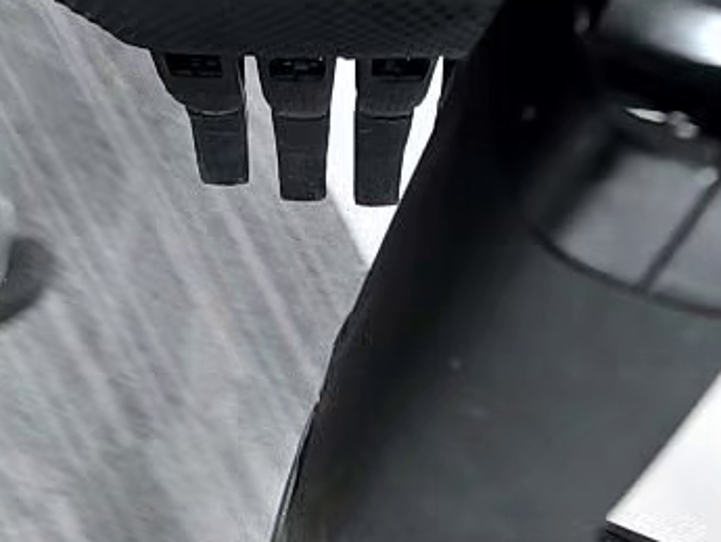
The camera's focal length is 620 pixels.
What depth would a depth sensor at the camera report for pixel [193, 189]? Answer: Roughly 22.3 inches
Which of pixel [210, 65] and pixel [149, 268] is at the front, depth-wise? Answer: Pixel [210, 65]
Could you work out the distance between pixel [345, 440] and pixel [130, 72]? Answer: Roughly 22.3 inches
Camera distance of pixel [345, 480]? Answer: Roughly 2.6 inches
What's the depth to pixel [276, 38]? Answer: Roughly 3.2 inches
